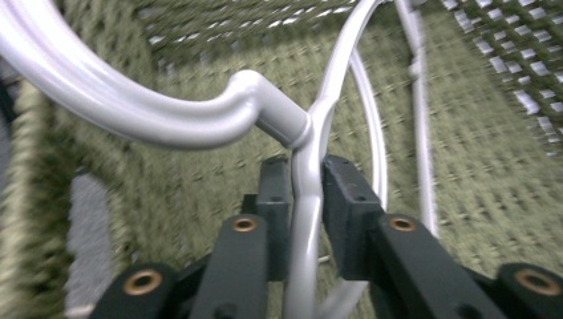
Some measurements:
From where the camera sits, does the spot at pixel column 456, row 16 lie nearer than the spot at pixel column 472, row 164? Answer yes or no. no
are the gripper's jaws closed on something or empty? closed on something
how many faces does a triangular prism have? a triangular prism has five faces.
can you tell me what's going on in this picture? a black two-fingered gripper is holding a white plastic hanger over a green woven basket.
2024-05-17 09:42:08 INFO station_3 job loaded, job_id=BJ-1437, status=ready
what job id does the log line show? BJ-1437
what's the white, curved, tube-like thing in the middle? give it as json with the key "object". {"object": "hanger"}
